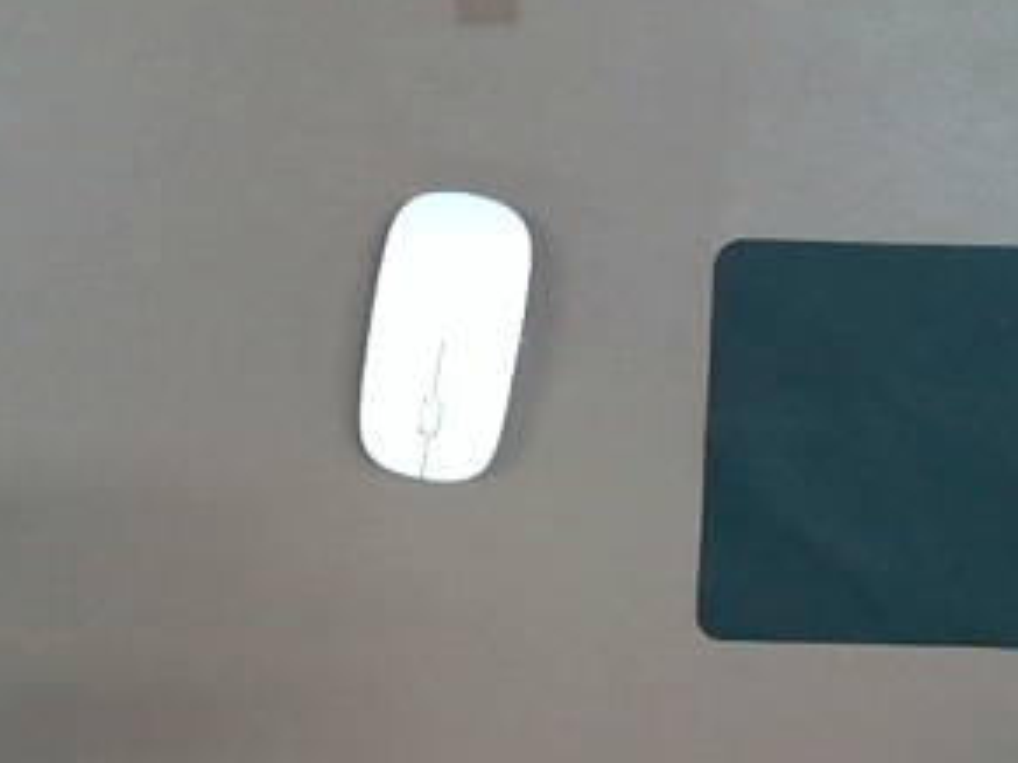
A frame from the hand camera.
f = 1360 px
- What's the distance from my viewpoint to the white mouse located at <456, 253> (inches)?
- It's 20.7 in away.
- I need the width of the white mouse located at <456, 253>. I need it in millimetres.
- Probably around 57 mm.
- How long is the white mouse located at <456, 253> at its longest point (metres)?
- It measures roughly 0.112 m.
